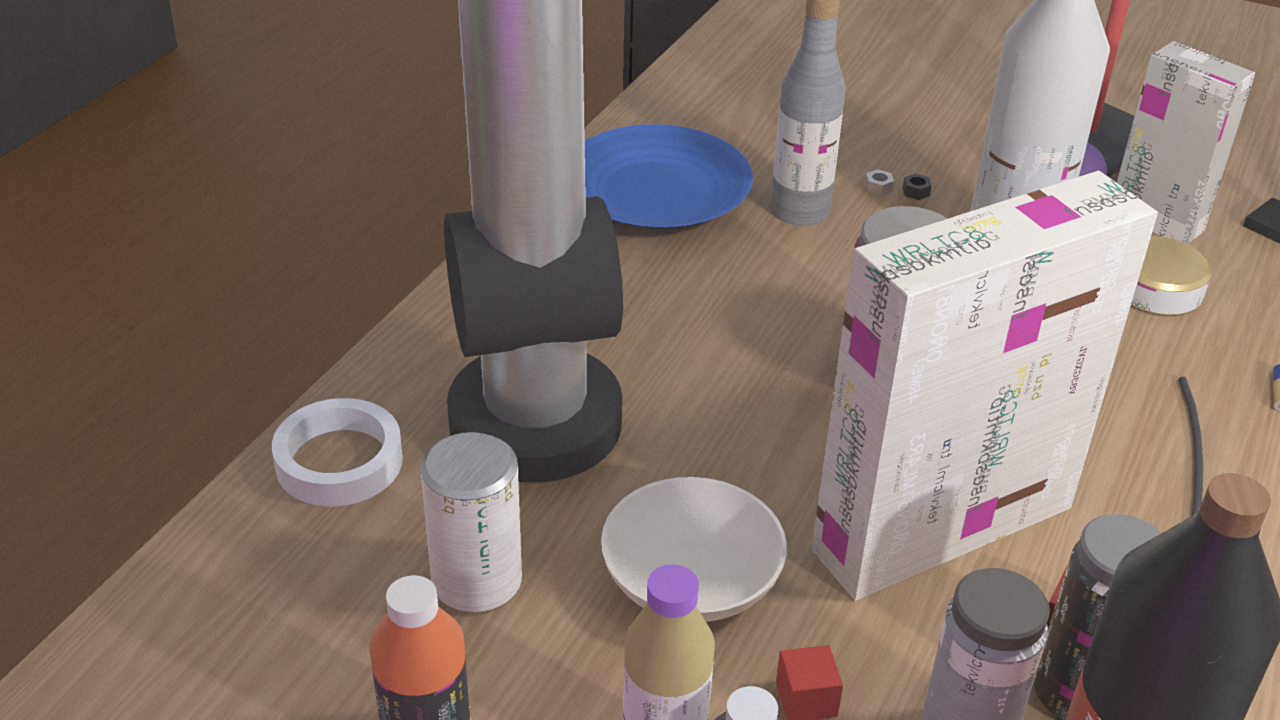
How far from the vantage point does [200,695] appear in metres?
1.012

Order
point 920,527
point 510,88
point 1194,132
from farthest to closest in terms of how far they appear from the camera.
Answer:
point 1194,132
point 920,527
point 510,88

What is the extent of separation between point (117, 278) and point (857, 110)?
1.417m

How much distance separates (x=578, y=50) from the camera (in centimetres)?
101.5

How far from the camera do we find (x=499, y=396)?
1166mm

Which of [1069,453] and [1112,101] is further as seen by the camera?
[1112,101]

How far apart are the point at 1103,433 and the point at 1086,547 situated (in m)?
0.330

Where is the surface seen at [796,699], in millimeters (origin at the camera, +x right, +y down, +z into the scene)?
(104, 225, 990)

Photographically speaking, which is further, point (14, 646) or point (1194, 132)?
point (14, 646)

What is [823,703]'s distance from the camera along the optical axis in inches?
39.28

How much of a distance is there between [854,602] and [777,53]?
84.0cm

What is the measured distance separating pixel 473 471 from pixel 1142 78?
3.484ft

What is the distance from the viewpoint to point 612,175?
152.0 cm

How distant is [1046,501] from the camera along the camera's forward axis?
3.754ft

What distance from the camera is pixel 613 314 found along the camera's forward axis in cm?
110.7

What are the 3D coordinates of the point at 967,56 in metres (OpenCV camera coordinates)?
(0.383, -0.355, 1.744)

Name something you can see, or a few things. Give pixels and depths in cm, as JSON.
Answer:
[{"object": "bowl", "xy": [697, 540], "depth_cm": 112.8}, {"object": "jar", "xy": [988, 648], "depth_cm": 89.7}]

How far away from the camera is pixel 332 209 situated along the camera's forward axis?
2.677 meters
